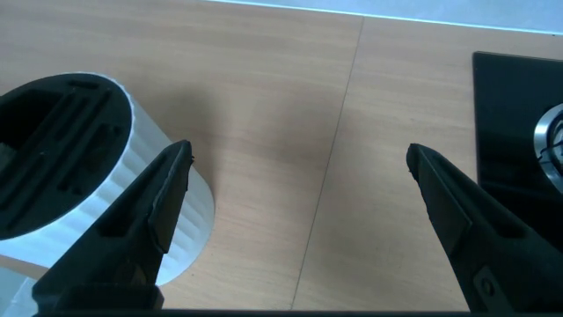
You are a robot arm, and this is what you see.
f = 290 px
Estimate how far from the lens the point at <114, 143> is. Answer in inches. 8.6
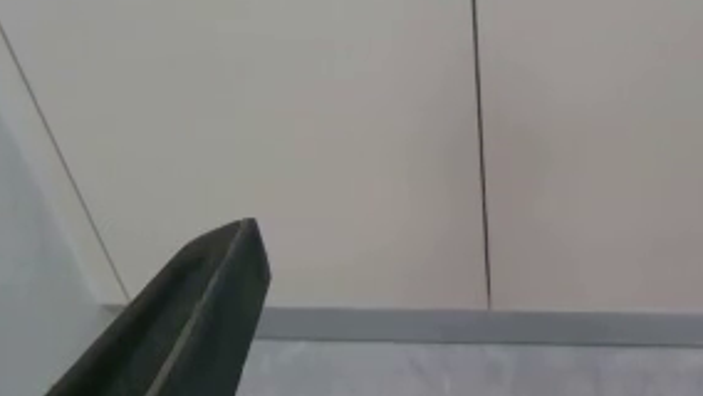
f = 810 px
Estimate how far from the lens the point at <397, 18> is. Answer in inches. 25.7
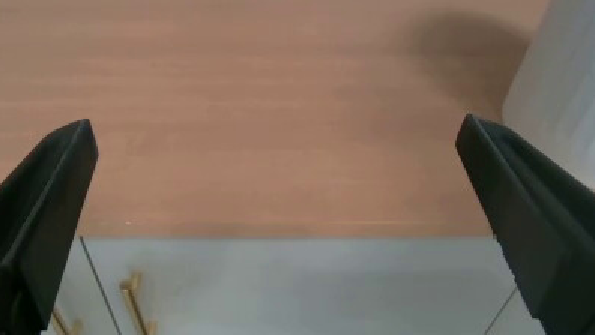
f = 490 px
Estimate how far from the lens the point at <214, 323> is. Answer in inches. 18.5
